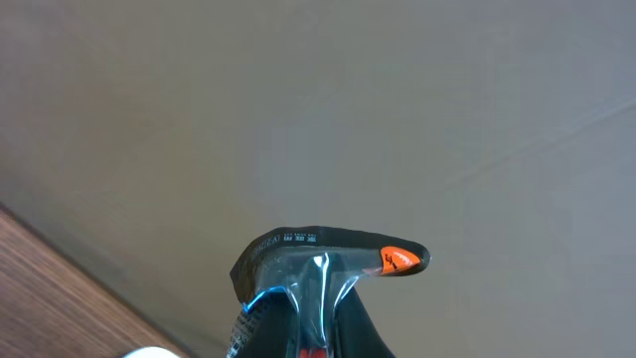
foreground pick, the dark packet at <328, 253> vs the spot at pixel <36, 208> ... The dark packet at <328, 253>
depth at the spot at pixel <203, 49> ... 196 mm
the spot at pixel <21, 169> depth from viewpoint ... 237 mm
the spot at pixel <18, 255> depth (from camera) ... 232 mm
